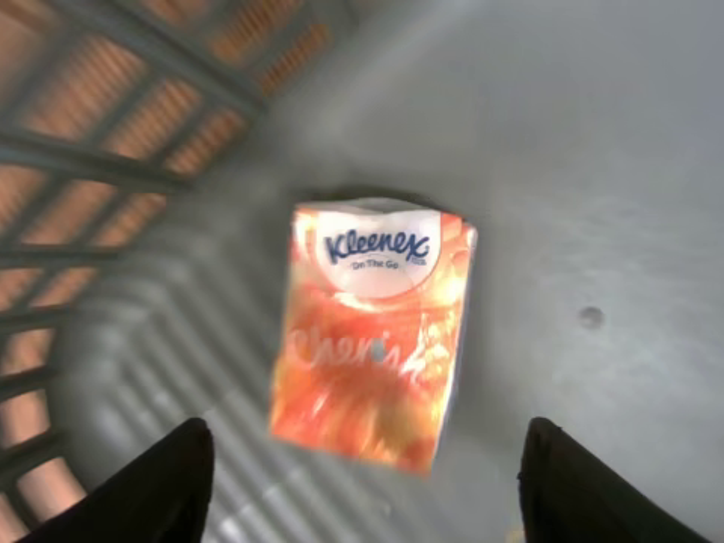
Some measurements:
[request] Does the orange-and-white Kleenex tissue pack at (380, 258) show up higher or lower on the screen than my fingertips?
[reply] In the shot, the orange-and-white Kleenex tissue pack at (380, 258) appears higher than the fingertips.
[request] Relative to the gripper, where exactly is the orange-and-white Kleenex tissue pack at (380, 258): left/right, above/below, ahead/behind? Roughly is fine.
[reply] Looks like 1 cm to the right, 1 cm up and 6 cm forward.
